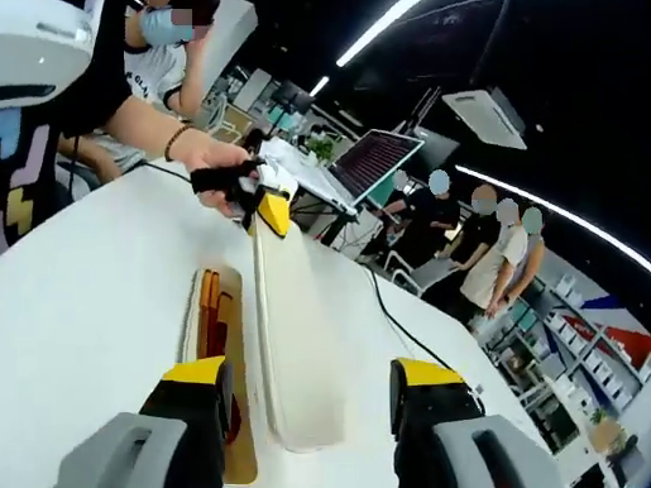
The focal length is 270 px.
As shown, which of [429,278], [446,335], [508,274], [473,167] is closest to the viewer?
[446,335]

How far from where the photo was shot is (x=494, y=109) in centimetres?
212.3

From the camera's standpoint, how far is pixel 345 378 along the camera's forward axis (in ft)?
0.974

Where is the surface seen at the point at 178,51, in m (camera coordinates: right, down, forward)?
(-0.448, -0.602, 0.569)

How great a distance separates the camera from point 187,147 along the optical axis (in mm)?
313

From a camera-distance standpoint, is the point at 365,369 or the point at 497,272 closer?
the point at 365,369

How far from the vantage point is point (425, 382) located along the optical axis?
0.083 m

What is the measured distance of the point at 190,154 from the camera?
1.023 ft

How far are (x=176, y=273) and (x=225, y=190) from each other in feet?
0.382

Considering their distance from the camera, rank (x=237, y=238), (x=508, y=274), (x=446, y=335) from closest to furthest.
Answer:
(x=237, y=238) → (x=446, y=335) → (x=508, y=274)

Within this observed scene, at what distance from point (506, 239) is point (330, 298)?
1.634 meters

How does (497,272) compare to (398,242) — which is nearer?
(497,272)

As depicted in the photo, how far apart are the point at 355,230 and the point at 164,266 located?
1.914 meters

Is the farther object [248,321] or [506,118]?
[506,118]

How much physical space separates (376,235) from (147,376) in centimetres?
223.6

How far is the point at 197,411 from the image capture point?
0.065m

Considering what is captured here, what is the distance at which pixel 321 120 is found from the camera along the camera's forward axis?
4.824 metres

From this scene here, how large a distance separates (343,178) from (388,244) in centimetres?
194.7

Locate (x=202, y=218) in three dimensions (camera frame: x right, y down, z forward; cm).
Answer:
(-20.2, -4.3, 40.5)

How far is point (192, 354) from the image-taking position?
0.628 ft

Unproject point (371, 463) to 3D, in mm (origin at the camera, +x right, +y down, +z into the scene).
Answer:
(48, 217, 194)

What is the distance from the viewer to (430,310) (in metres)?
0.852

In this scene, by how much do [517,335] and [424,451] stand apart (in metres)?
4.915
